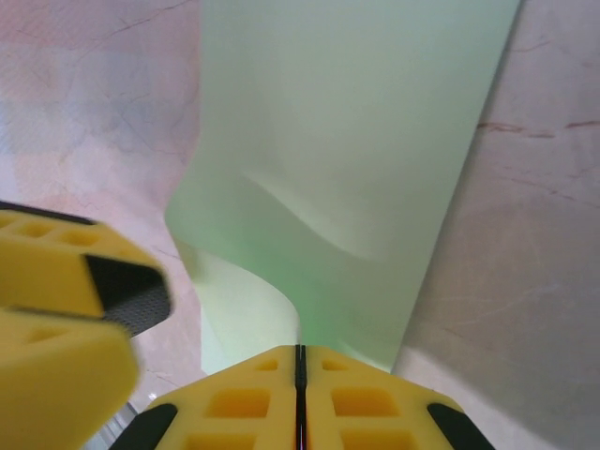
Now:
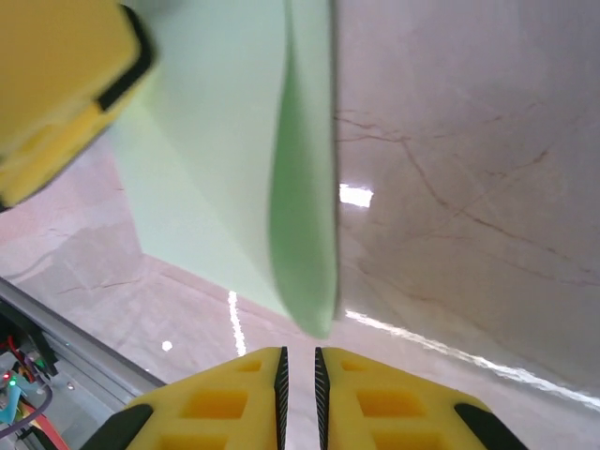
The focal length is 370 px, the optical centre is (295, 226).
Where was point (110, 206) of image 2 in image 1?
[196, 337]
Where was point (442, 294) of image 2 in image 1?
out of view
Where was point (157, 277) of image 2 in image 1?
hidden
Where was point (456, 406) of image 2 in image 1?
on the gripper
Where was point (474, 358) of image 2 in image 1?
out of view
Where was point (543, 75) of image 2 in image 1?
out of view
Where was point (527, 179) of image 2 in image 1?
out of view
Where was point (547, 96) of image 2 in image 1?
out of view
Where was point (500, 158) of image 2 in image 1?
out of view
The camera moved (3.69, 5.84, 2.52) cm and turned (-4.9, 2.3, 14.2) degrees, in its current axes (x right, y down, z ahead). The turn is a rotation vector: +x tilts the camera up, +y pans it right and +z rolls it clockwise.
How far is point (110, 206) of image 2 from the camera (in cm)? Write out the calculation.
Match in image 1: (196, 337)
Lens distortion: small
Corrected for the turn = (196, 337) rotated by (4.9, -2.3, -14.2) degrees = (209, 327)
Parallax in y = 327 − 206 = 121 px
Pixels from centre = 327 − 226 = 101 px
Depth = (focal length × move down − pixels from centre × move ahead) / parallax = (370 × 5.84 − 101 × 2.52) / 121 = (2160.8 − 254.52) / 121 = 1906.28 / 121 = 15.8 cm
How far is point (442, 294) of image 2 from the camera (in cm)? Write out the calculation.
Match in image 1: out of view, so can't triangulate
Depth ≈ 8.5 cm
